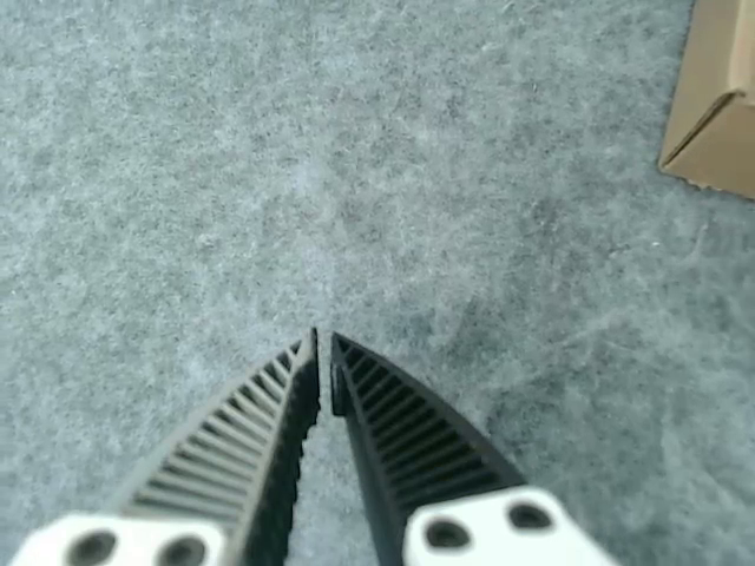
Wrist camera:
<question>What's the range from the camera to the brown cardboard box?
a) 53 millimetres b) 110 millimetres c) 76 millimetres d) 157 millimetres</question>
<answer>d</answer>
